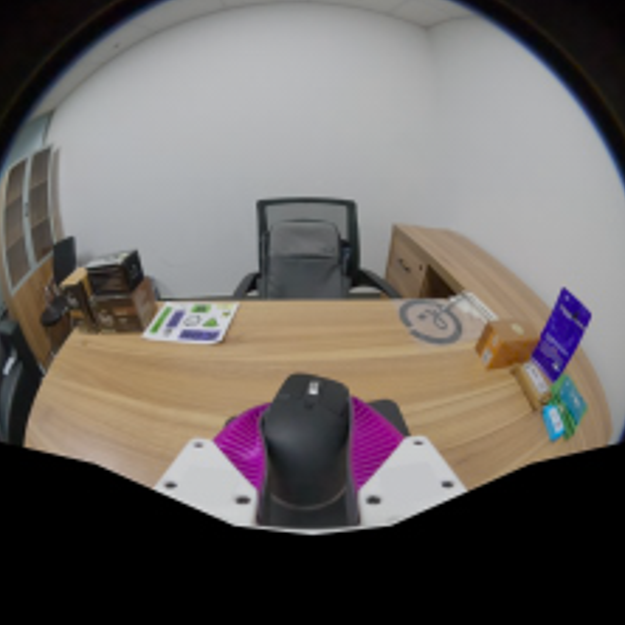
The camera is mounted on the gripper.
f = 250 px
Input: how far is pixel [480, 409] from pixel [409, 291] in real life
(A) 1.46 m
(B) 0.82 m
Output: (B) 0.82 m
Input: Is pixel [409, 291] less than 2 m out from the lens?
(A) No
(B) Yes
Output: (B) Yes
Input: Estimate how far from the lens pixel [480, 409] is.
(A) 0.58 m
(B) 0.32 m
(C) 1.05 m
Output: (B) 0.32 m
